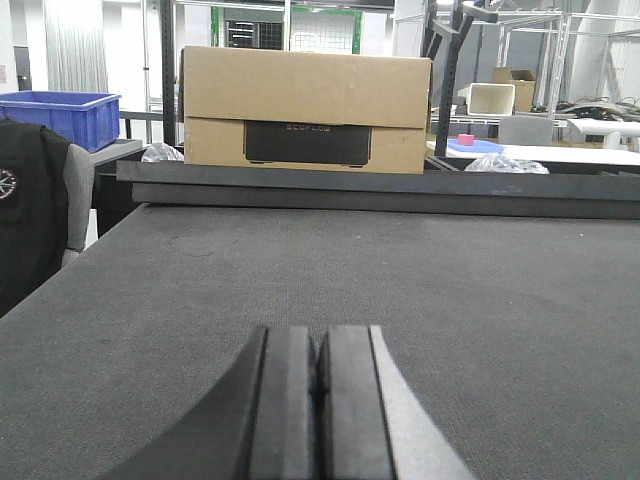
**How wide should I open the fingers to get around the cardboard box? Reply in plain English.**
Measured across, the cardboard box comes to 215 mm.

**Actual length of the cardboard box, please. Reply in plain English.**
The longest side of the cardboard box is approximately 469 mm.

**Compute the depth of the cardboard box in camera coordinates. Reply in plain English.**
The range from the camera to the cardboard box is 936 mm.

